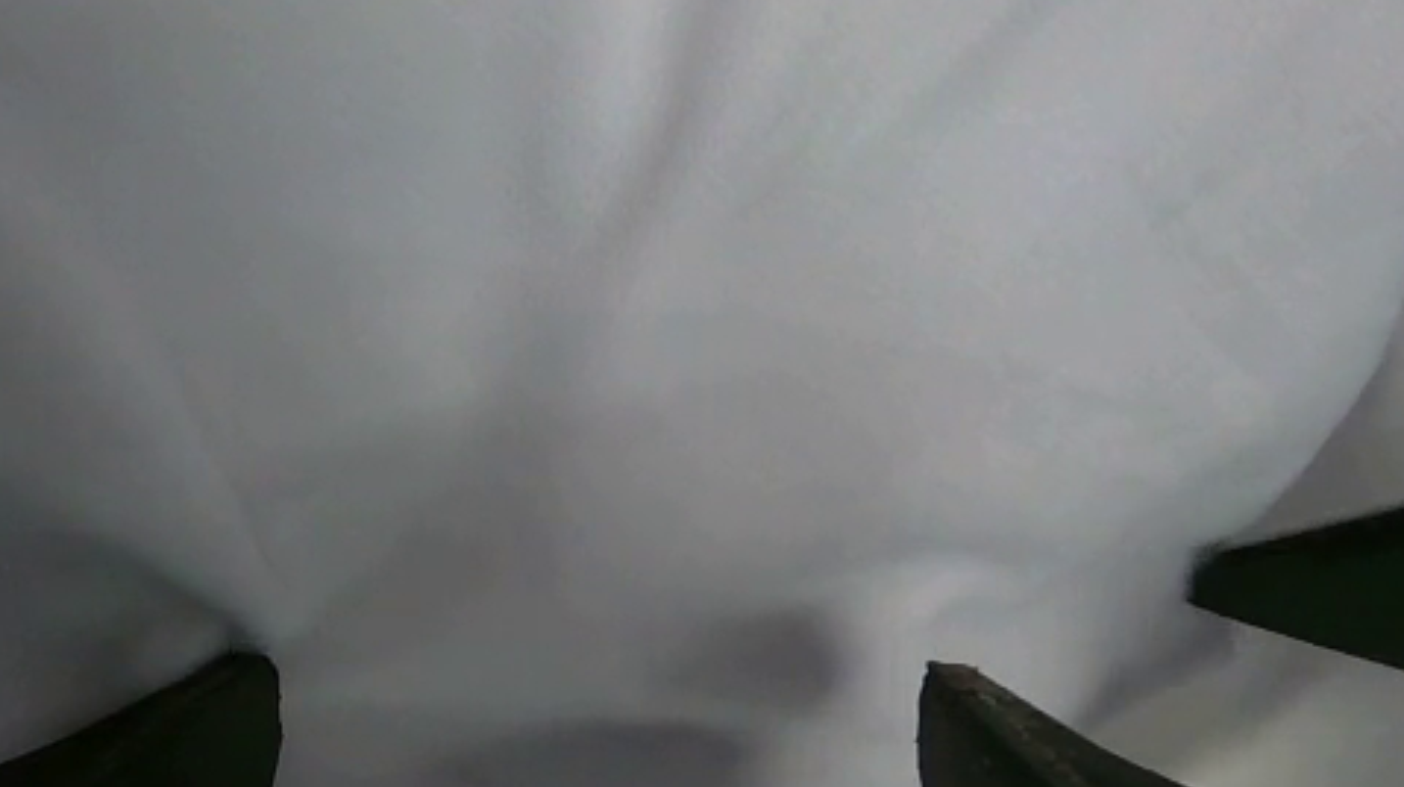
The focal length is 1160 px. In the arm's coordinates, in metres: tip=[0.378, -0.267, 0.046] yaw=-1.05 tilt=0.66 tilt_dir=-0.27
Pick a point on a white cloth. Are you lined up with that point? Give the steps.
White cloth: at (612, 298)
Going straight down, the gripper lands at: (509, 603)
Gap right in the image ~ 0.016 m
Gap up in the image ~ 0.044 m
Image right, in the arm's axes = (cos(yaw), sin(yaw)) = (cos(-1.05), sin(-1.05)) = (0.498, -0.867)
Image up, in the arm's axes = (-sin(yaw), cos(yaw)) = (0.867, 0.498)
Move = gap right * image right + gap up * image up = 0.016 * (0.498, -0.867) + 0.044 * (0.867, 0.498) = (0.046, 0.008) m
New position = tip + move = (0.378, -0.267) + (0.046, 0.008) = (0.424, -0.259) m
Distance to move = sqrt(0.046**2 + 0.008**2) = 0.047 m
Lined up (within 0.02 m)? 0.047 >= 0.02, so no
